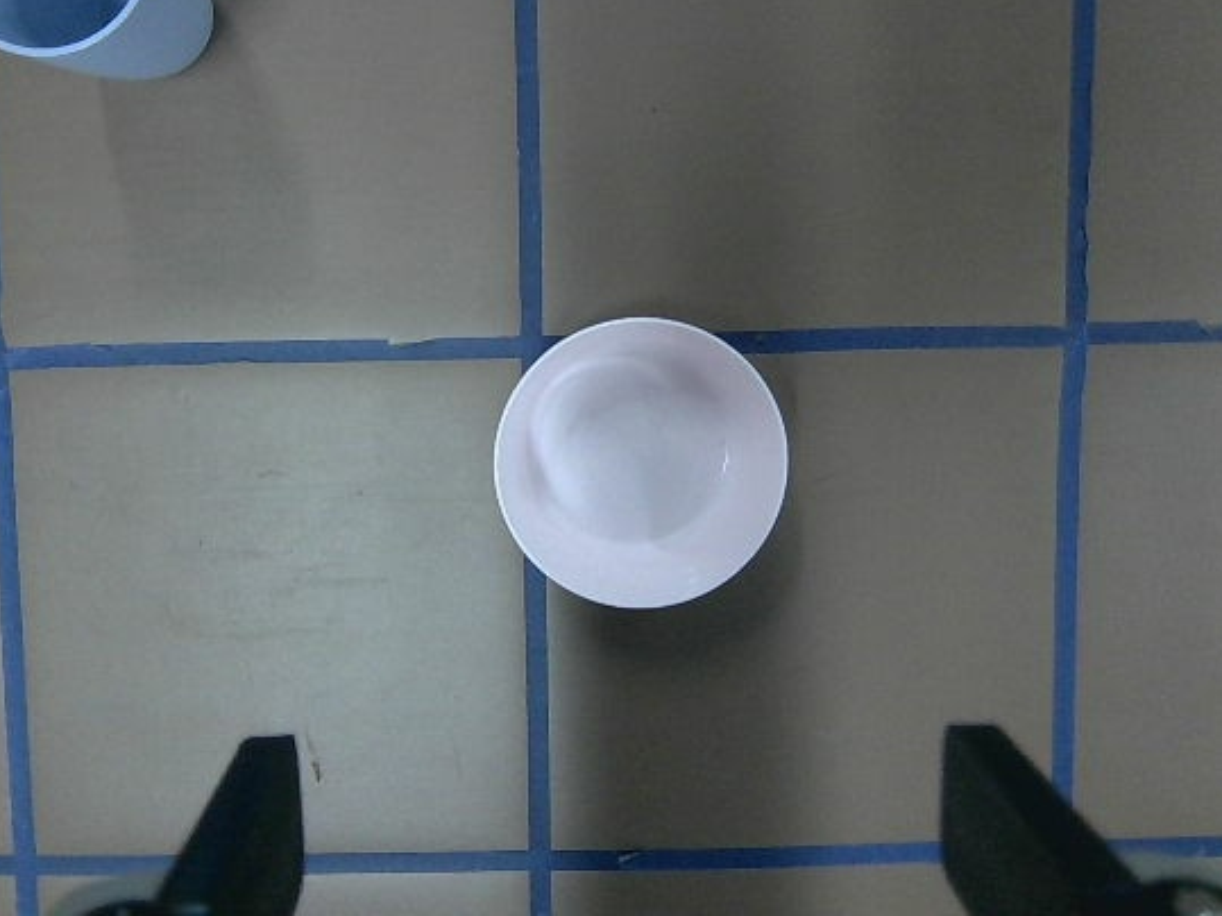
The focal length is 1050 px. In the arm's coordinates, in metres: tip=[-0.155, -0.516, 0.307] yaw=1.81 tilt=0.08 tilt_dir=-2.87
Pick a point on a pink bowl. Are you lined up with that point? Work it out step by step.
Pink bowl: pixel (640, 465)
Going straight down, the gripper lands at: (568, 480)
Offset right in the image ≈ 0.032 m
Offset up in the image ≈ 0.006 m
Image right, in the arm's axes = (cos(yaw), sin(yaw)) = (cos(1.81), sin(1.81)) = (-0.237, 0.972)
Image up, in the arm's axes = (-sin(yaw), cos(yaw)) = (-0.972, -0.237)
Move = offset right * image right + offset up * image up = 0.032 * (-0.237, 0.972) + 0.006 * (-0.972, -0.237) = (-0.013, 0.030) m
New position = tip + move = (-0.155, -0.516) + (-0.013, 0.030) = (-0.168, -0.486) m
Length of the move = sqrt((-0.013)^2 + 0.030^2) = 0.033 m
Lined up (within 0.02 m)? 0.033 >= 0.02, so no
